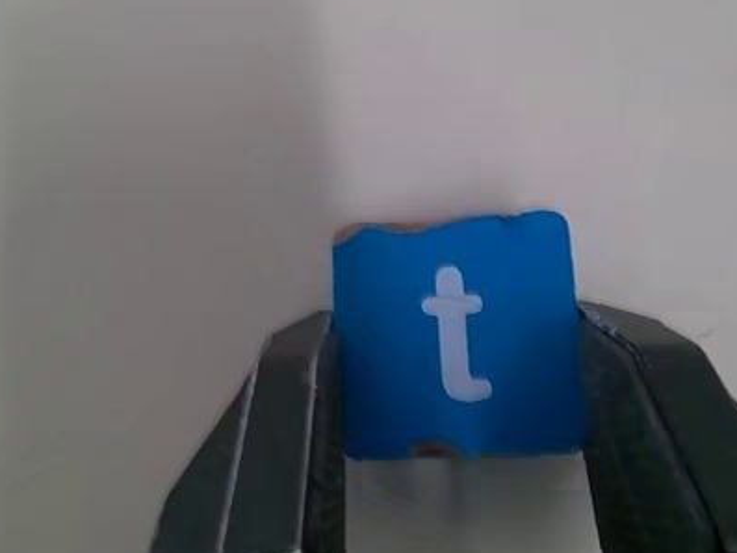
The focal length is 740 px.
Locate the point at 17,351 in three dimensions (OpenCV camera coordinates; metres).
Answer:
(-0.051, 0.011, 0.105)

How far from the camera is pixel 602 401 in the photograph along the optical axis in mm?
85

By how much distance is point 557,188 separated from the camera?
0.10 metres

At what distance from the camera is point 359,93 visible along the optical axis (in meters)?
0.11

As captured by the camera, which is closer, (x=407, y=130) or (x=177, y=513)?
(x=177, y=513)

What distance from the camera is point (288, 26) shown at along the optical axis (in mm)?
115

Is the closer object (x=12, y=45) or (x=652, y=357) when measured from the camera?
(x=652, y=357)

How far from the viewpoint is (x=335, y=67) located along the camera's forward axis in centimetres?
11.3

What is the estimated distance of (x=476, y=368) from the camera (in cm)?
9.5

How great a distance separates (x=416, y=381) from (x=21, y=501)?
0.187 ft

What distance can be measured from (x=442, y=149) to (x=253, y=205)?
29mm

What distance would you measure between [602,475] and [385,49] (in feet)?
0.23

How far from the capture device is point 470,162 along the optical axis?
0.10m

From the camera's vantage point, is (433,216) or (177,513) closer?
(177,513)

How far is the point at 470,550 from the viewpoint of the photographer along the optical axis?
92 millimetres

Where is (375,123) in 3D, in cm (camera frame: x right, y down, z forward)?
(0.1, -2.3, 10.9)

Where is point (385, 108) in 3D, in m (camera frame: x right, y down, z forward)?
(0.002, -0.025, 0.110)

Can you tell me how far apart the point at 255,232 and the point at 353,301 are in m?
0.02

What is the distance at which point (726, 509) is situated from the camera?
0.06m

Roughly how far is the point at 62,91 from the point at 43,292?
3.3 centimetres
